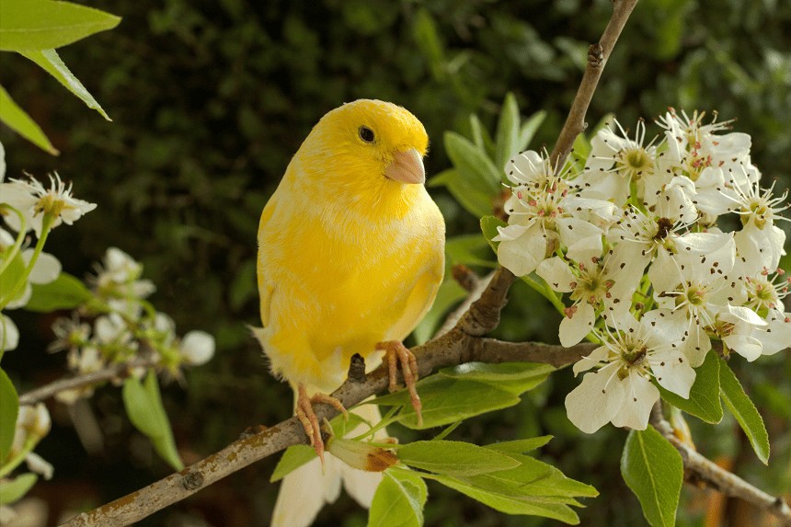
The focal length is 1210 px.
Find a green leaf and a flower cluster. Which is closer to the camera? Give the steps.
Green leaf: at (463, 395), depth ≈ 36.4 cm
Flower cluster: at (124, 328), depth ≈ 50.7 cm
Comparison: 36.4 < 50.7
Closer to the camera: green leaf
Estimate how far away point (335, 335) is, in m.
0.388
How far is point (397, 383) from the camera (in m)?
0.376
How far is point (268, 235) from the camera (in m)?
0.386
